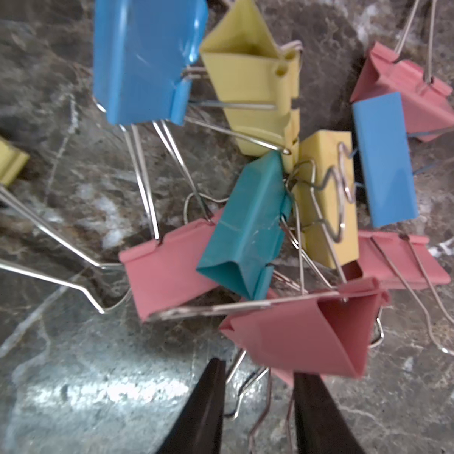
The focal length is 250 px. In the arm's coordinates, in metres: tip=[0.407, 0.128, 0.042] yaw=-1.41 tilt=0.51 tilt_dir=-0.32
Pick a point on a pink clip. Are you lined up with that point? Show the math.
Pink clip: pixel (301, 334)
Spot straight below the gripper: (243, 339)
Offset right in the image ≈ 0.003 m
Offset up in the image ≈ 0.026 m
Image right, in the arm's axes = (cos(yaw), sin(yaw)) = (cos(-1.41), sin(-1.41)) = (0.160, -0.987)
Image up, in the arm's axes = (-sin(yaw), cos(yaw)) = (0.987, 0.160)
Move = offset right · image right + offset up · image up = 0.003 · (0.160, -0.987) + 0.026 · (0.987, 0.160) = (0.026, 0.001) m
Goal = tip + move = (0.407, 0.128) + (0.026, 0.001) = (0.433, 0.129) m
Length of the move = √(0.026² + 0.001²) = 0.026 m
Lined up (within 0.02 m)? 0.026 ≥ 0.02, so no
